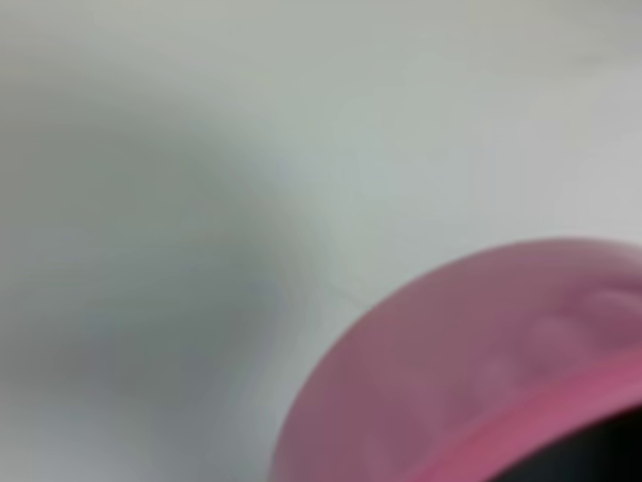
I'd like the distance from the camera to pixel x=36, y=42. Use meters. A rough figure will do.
Somewhere near 0.22 m.

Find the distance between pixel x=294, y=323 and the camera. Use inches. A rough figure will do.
Approximately 9 in.

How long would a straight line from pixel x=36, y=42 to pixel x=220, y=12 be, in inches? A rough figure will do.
Just about 2 in.

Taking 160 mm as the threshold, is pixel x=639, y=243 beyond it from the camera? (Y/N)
Y.

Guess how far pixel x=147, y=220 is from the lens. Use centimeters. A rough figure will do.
Looks like 23 cm.

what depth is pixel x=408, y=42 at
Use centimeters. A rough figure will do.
Depth: 23 cm.

